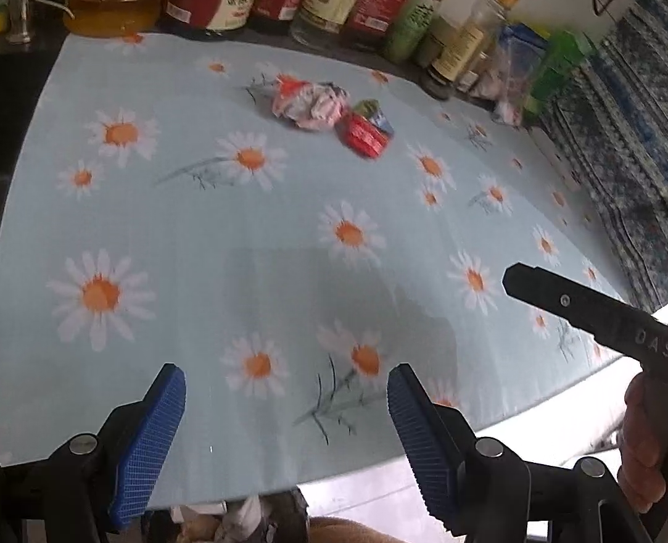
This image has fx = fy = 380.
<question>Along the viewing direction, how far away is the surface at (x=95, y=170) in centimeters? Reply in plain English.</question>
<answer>Somewhere near 22.5 centimeters.</answer>
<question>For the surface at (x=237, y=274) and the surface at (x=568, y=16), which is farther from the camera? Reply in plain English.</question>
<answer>It's the surface at (x=568, y=16).</answer>
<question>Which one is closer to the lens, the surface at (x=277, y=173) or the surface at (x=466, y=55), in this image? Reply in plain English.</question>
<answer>The surface at (x=277, y=173), it seems.</answer>
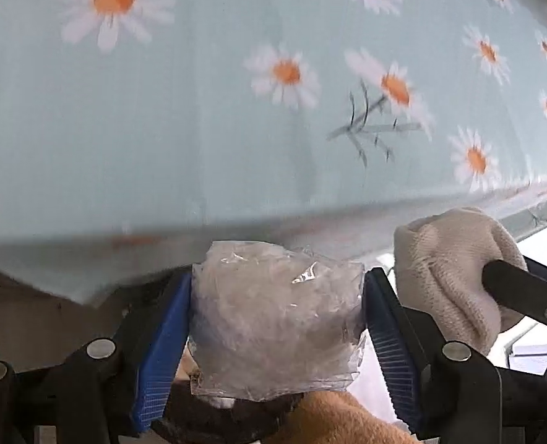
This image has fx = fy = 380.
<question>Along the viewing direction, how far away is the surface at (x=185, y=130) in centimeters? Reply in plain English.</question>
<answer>Somewhere near 16.5 centimeters.</answer>
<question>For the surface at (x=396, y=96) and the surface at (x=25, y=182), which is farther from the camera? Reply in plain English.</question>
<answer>It's the surface at (x=396, y=96).</answer>
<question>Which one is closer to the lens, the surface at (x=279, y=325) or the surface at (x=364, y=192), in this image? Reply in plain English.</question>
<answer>The surface at (x=279, y=325), it seems.</answer>
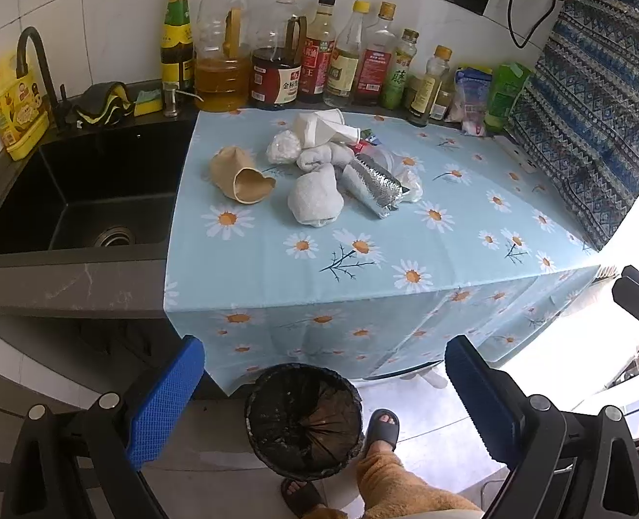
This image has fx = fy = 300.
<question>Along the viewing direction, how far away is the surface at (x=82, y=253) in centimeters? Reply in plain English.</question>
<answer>Somewhere near 30.5 centimeters.</answer>
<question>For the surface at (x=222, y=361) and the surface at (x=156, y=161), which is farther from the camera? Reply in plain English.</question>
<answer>It's the surface at (x=156, y=161).</answer>
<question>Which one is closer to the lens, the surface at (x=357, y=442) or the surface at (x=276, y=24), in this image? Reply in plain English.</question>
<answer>The surface at (x=276, y=24), it seems.</answer>
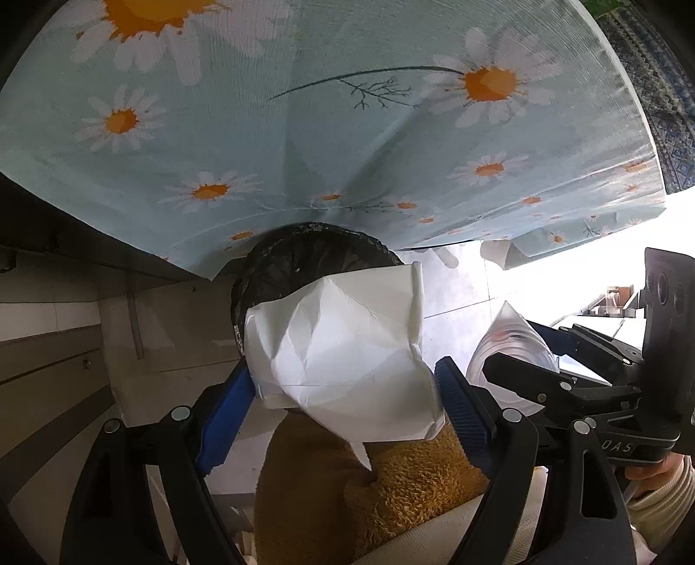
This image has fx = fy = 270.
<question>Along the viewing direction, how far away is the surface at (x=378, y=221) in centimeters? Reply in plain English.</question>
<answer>Somewhere near 30.2 centimeters.</answer>
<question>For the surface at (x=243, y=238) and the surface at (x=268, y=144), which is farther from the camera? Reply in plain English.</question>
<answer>It's the surface at (x=243, y=238).</answer>
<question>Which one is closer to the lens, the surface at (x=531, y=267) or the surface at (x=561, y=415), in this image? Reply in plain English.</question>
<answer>The surface at (x=561, y=415), it seems.</answer>
